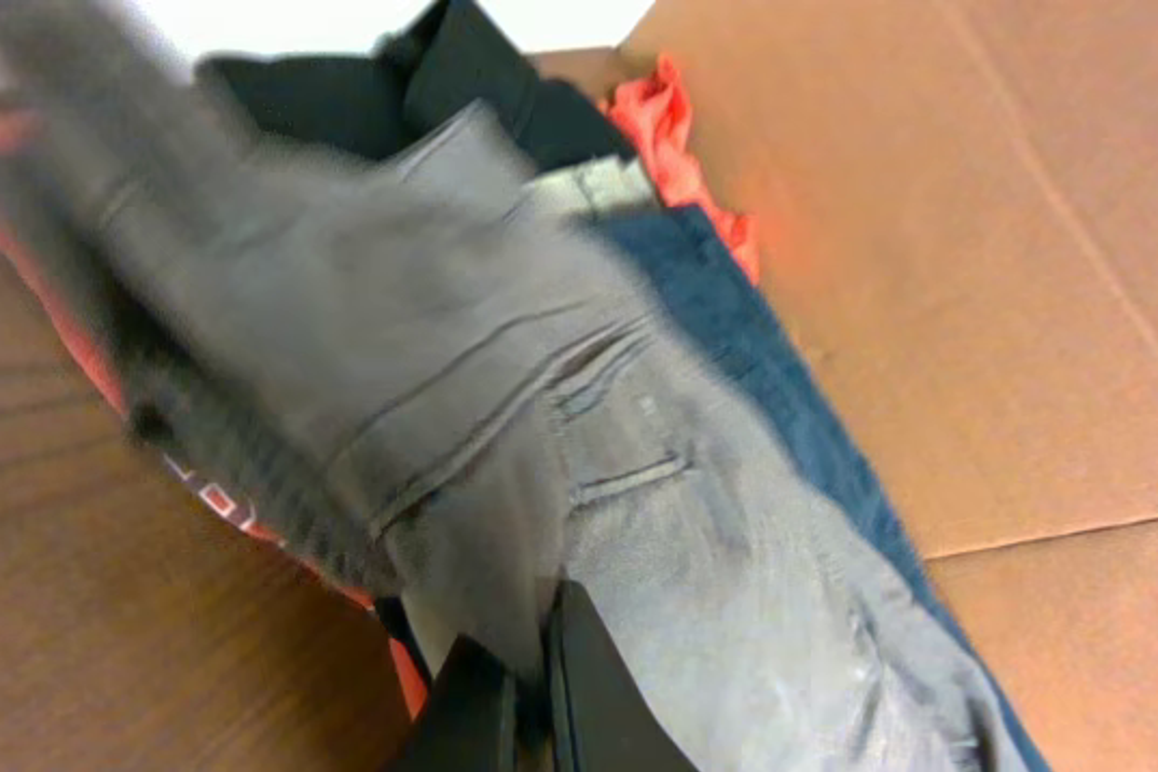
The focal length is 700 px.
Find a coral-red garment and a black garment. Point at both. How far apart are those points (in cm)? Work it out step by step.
Coral-red garment: pixel (648, 108), depth ≈ 44.1 cm
Black garment: pixel (354, 104), depth ≈ 32.9 cm
Offset in the image plane ≈ 16.3 cm
Depth offset = 44.1 - 32.9 = 11.2 cm
Total distance = sqrt(offset in the image plane^2 + depth offset^2) = sqrt(16.3^2 + 11.2^2) = 19.8 cm
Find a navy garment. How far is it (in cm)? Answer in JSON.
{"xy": [671, 244], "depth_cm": 35.7}
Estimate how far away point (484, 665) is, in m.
0.075
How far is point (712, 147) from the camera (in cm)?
46.9
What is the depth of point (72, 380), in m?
0.247
